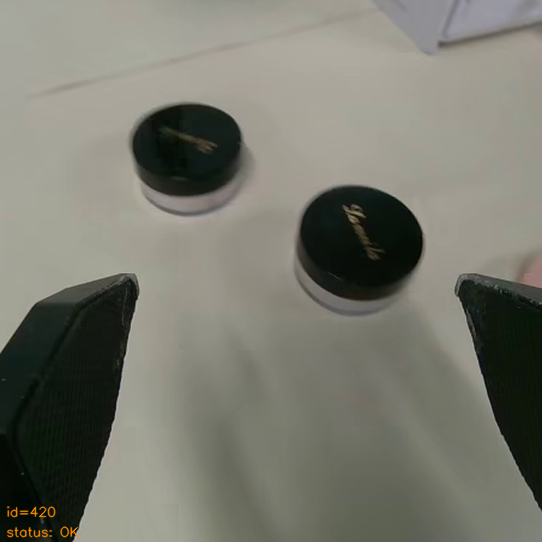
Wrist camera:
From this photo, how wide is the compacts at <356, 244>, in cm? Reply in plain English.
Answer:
Width-wise, the compacts at <356, 244> comes in at 5.1 centimeters.
